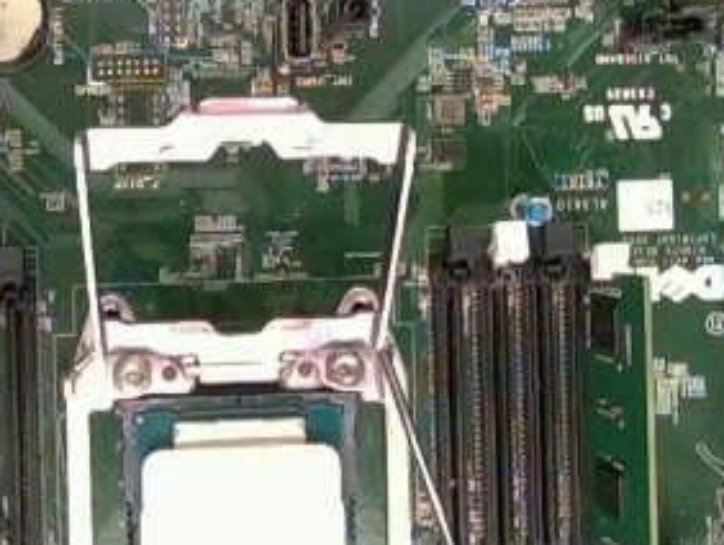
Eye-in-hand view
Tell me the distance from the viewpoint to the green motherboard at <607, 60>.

9.5 in

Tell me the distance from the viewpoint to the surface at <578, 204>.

9.5 in

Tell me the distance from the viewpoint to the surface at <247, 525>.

8.7 in

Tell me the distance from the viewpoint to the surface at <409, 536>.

9.2 in

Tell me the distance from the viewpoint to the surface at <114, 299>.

8.7 in

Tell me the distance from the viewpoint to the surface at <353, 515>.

9.1 in

